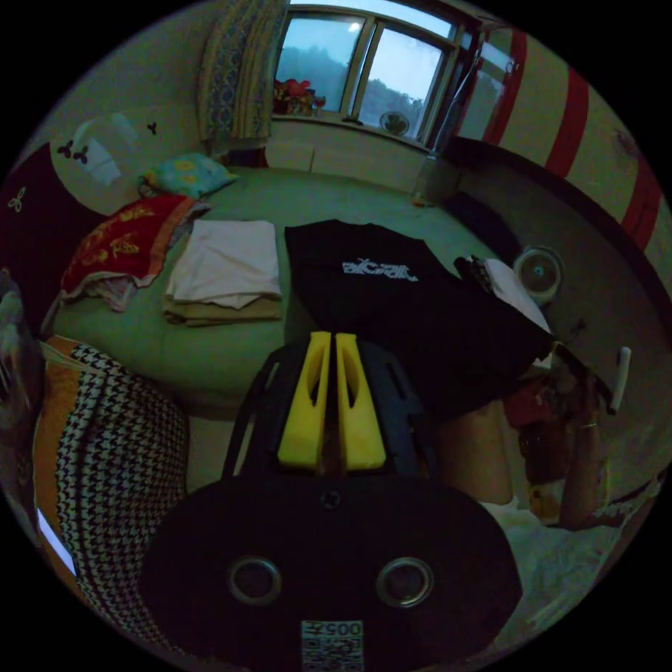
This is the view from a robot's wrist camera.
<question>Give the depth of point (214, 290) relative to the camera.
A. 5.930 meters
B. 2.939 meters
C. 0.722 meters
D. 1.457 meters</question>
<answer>C</answer>
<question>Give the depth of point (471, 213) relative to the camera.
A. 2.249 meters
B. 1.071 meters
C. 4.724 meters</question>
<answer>A</answer>
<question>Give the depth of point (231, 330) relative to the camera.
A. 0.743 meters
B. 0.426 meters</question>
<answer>A</answer>
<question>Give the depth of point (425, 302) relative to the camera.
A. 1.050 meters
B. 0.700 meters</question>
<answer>A</answer>
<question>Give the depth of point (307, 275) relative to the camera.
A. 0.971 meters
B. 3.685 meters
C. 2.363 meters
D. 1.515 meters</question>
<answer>A</answer>
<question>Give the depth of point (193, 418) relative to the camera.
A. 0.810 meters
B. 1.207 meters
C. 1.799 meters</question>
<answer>B</answer>
